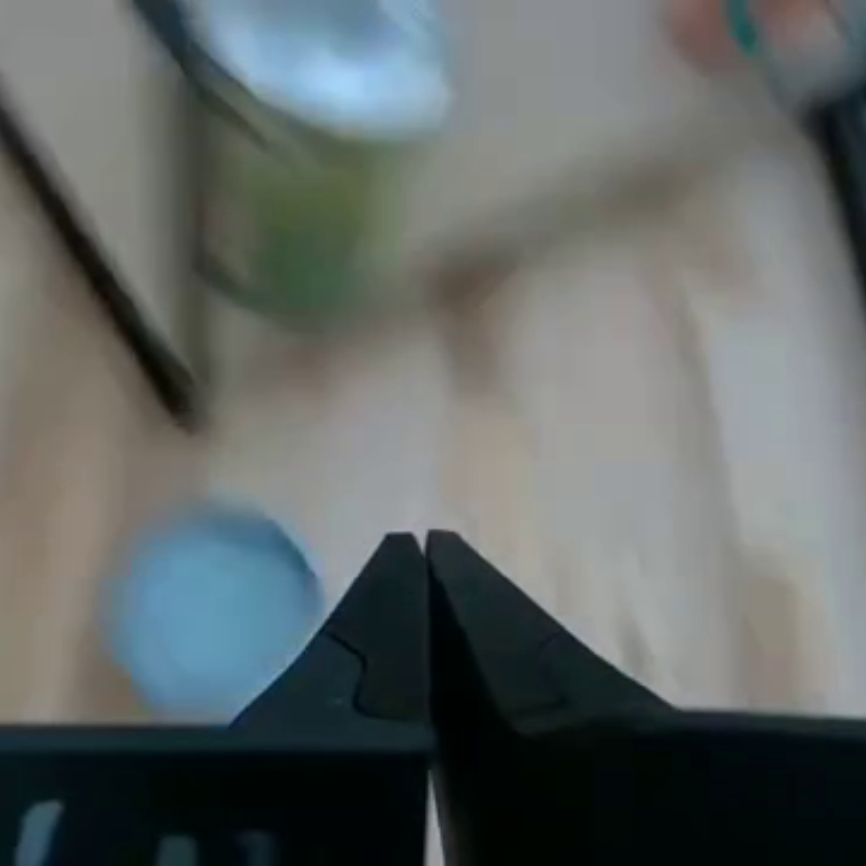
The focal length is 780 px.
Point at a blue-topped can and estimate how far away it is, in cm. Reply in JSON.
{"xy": [210, 600], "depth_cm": 23.2}
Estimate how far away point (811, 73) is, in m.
0.431
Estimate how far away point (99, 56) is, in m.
0.312
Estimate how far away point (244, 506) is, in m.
0.296
